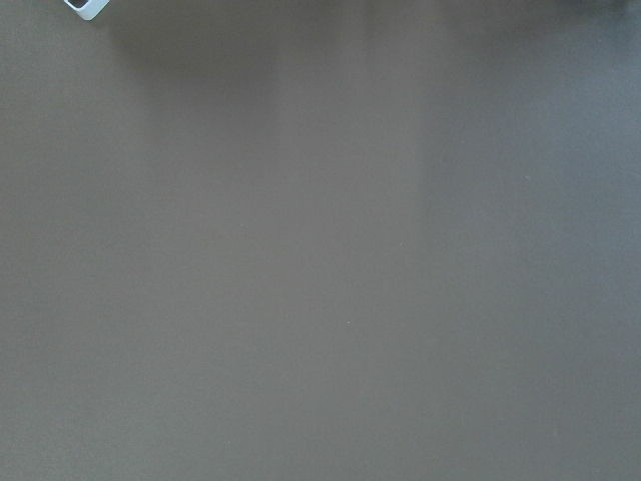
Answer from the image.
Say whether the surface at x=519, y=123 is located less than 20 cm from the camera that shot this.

No.

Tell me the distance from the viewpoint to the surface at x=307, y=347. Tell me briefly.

Estimated at 31.6 cm.

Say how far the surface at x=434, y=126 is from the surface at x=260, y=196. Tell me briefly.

Straight line: 12.9 cm.

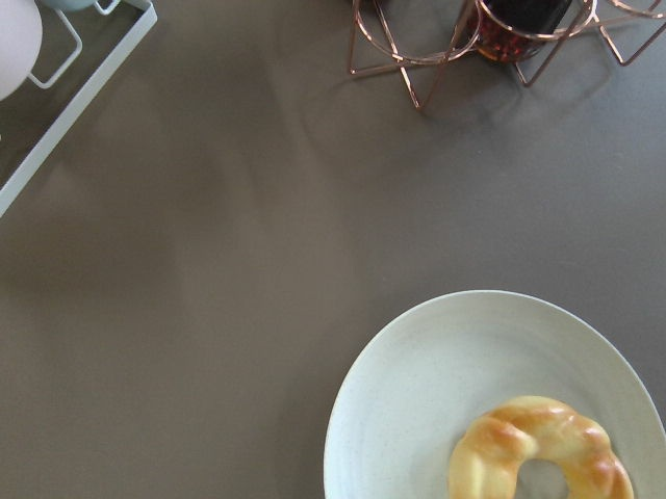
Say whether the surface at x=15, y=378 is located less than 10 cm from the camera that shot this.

No.

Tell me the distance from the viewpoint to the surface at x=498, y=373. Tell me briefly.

Estimated at 30.7 cm.

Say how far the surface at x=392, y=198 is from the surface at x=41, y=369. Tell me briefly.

Straight line: 24.8 cm.

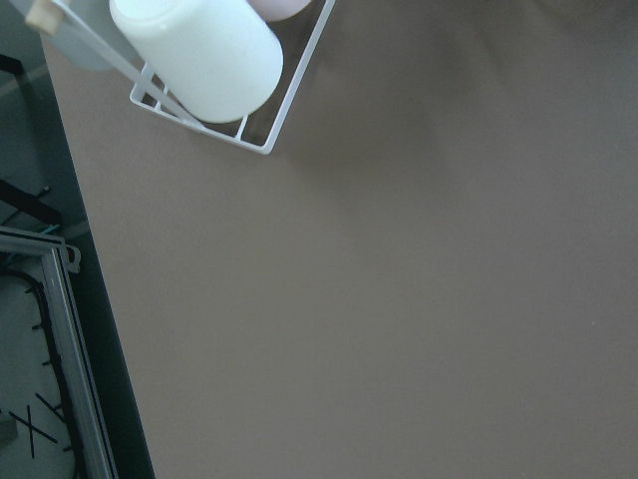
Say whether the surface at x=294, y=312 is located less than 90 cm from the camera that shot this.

Yes.

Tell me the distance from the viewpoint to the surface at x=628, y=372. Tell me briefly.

Estimated at 31.5 cm.

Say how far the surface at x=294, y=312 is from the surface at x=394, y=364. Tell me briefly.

Straight line: 8.5 cm.

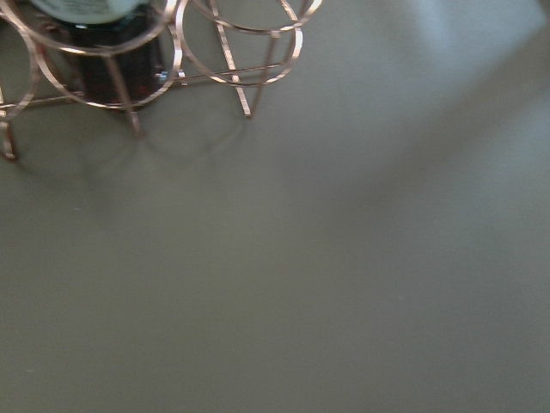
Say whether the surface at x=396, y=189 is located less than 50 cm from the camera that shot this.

Yes.

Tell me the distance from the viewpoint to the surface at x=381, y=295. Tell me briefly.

Estimated at 32.6 cm.

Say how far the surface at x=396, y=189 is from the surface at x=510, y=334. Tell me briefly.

Straight line: 15.7 cm.

